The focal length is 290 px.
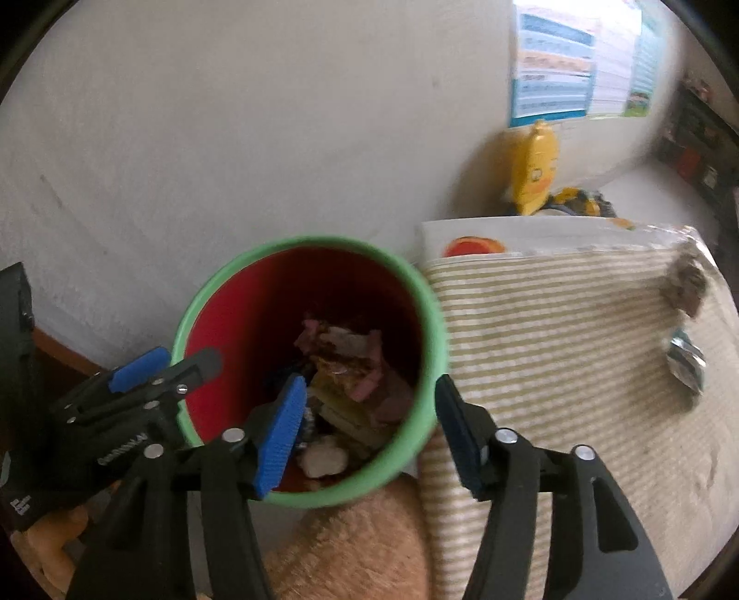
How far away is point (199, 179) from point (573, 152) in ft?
3.250

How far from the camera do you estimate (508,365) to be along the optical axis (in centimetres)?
20.1

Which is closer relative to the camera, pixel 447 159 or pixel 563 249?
pixel 563 249

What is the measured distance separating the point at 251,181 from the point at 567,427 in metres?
0.470

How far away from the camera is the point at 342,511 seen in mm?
172

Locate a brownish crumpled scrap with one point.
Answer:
[688,284]

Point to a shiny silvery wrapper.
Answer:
(684, 360)

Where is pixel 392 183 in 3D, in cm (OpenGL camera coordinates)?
(4.0, 23.2, -48.3)

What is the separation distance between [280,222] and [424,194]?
0.293 metres

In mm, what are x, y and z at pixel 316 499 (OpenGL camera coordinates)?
(-35, -120, -149)

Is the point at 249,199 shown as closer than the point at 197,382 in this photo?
No

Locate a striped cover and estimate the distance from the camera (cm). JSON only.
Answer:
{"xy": [554, 333], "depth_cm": 20.6}

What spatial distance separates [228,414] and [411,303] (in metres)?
0.236

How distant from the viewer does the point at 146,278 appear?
37.0cm

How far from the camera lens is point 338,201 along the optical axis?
0.463m

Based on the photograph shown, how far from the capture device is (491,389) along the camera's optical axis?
195 mm

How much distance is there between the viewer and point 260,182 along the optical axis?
36.6 centimetres

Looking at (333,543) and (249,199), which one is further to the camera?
(249,199)

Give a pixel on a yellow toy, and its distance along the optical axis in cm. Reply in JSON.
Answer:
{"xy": [536, 166], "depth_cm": 48.2}

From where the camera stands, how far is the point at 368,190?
47.3cm

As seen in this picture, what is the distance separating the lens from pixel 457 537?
143mm
